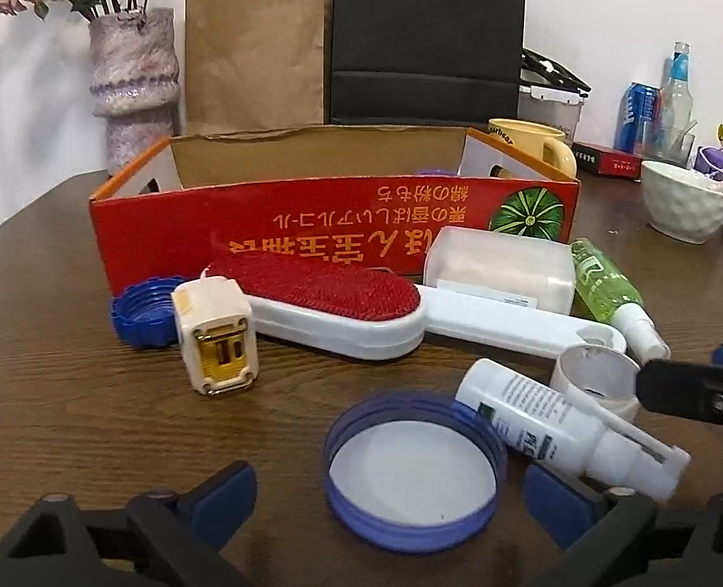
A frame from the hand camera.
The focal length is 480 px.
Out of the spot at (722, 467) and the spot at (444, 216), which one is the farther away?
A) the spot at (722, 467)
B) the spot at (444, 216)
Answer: B)
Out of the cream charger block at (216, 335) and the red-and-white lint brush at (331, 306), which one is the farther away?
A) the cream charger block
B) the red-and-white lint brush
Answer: B)
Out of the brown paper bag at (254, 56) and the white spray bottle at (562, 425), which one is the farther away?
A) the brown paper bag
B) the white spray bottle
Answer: A)
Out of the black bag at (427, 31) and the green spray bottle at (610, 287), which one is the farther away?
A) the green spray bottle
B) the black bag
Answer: B)
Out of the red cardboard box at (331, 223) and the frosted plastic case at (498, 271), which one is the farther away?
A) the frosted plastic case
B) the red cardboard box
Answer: B)
